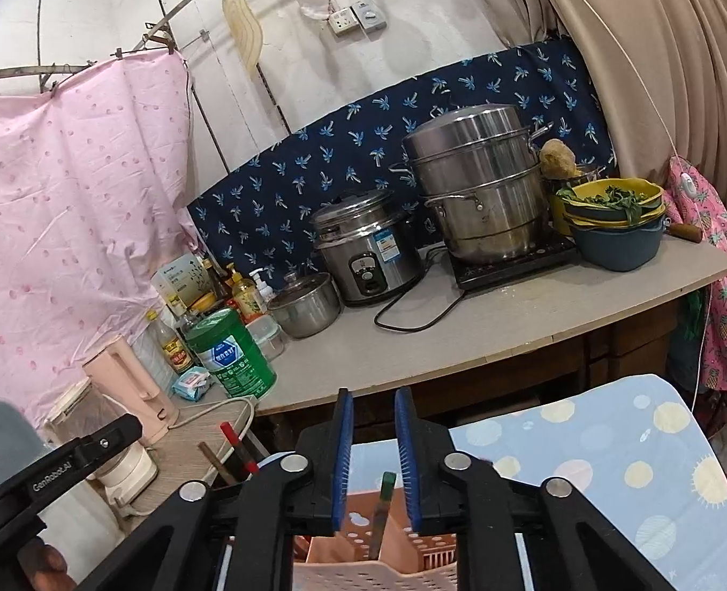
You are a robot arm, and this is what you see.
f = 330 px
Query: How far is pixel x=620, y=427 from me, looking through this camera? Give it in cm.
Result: The depth is 28.5 cm.
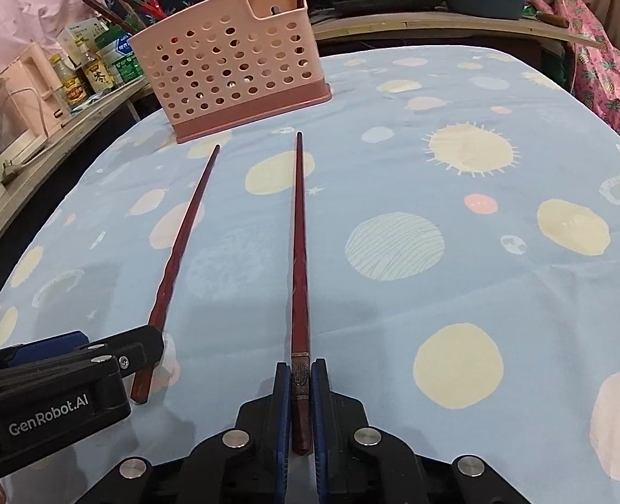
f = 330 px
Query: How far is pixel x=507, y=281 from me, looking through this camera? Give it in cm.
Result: The depth is 13.0 cm.
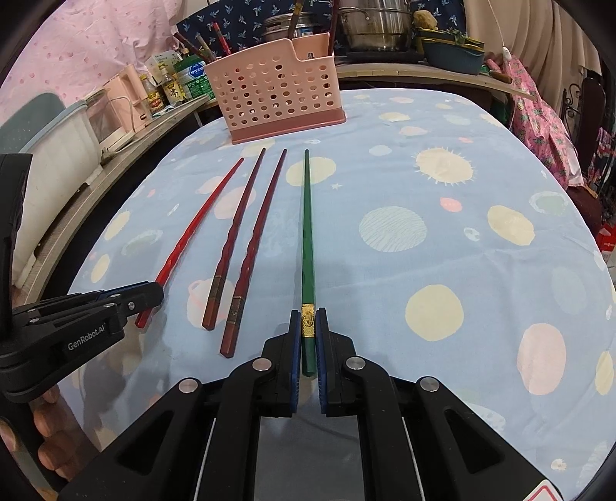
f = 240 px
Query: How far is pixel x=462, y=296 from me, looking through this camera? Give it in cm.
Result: The depth is 12.0 cm.
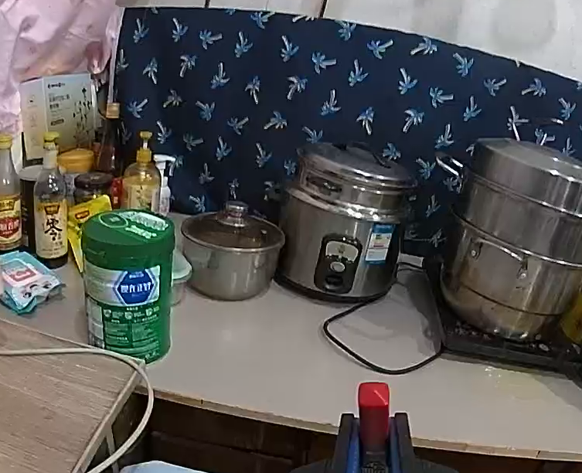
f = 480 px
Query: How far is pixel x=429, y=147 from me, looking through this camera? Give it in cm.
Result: The depth is 102.4 cm.
